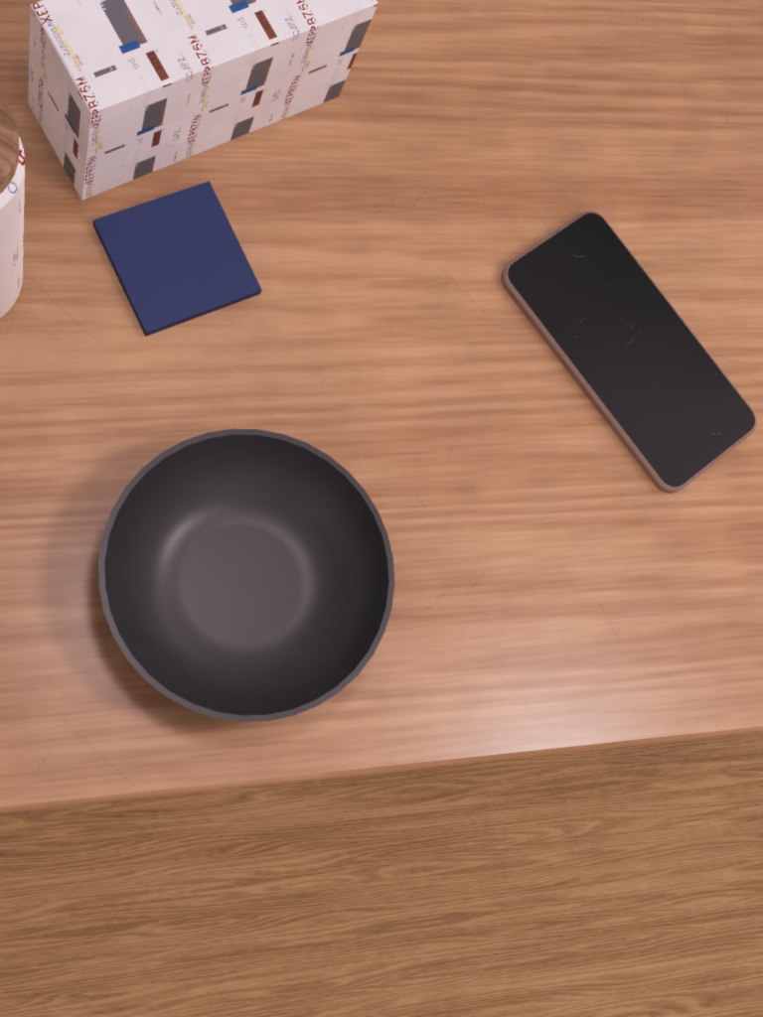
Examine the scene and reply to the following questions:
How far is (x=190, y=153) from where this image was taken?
0.767 meters

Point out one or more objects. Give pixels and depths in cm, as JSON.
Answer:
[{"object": "phone", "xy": [629, 351], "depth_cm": 80.0}, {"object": "bowl", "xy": [246, 575], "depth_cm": 72.0}]

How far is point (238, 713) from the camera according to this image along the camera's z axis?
67.3cm

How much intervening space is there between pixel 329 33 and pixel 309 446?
0.209m

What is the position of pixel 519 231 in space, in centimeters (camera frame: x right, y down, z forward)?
(7.8, -15.8, 81.1)

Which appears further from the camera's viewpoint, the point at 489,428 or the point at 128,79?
the point at 489,428

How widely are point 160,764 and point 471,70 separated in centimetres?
43.4

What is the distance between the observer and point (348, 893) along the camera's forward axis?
52.93 inches

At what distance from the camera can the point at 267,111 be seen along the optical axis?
76.9cm

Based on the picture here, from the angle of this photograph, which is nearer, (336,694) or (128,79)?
(128,79)

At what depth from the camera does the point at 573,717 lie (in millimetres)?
749

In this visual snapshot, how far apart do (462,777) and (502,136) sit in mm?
749

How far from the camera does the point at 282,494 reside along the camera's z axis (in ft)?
2.387

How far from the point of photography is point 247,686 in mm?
697

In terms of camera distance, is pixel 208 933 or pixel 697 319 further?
pixel 208 933

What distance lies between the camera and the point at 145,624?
692mm

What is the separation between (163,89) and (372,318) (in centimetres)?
16.8

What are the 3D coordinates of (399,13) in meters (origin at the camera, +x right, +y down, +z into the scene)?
(0.011, -0.287, 0.826)
